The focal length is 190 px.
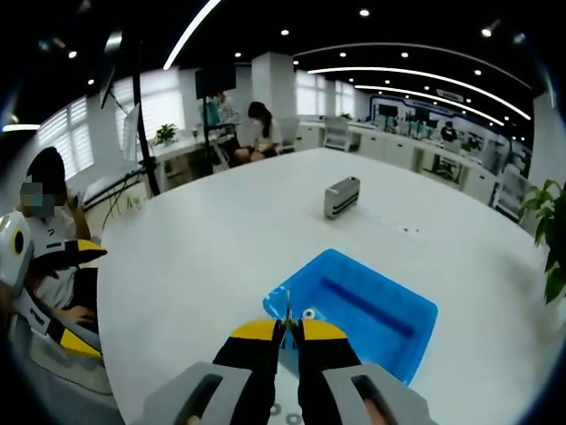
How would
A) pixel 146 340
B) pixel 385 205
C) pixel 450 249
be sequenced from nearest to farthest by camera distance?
1. pixel 146 340
2. pixel 450 249
3. pixel 385 205

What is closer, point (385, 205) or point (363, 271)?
point (363, 271)

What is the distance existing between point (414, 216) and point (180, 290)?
1.721 ft

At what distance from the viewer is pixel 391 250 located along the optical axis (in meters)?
0.31

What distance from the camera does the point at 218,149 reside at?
2.06 meters

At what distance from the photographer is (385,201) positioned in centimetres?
47.8

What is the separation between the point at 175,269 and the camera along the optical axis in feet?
0.93

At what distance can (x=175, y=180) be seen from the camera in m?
2.95

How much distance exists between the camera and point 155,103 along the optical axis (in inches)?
110.22

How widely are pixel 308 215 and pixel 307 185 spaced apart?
178 mm

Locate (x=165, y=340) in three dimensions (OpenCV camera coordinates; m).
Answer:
(-0.152, 0.158, 0.171)

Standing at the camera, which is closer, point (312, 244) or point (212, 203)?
point (312, 244)

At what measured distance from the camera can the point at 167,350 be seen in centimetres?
15.8

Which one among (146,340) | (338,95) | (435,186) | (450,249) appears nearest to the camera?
(146,340)

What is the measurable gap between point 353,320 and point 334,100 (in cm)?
669.2

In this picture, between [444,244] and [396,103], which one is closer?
[444,244]

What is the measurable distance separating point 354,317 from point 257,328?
0.570 ft

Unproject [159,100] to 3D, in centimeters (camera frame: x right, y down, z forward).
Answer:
(-251.0, -233.9, 282.1)

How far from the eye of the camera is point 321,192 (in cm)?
53.1

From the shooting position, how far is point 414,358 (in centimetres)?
10.6

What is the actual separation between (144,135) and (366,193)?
2.934 ft

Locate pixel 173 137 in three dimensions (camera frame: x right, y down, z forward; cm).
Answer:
(-177.5, -125.1, 260.7)

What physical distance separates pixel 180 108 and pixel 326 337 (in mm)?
4442
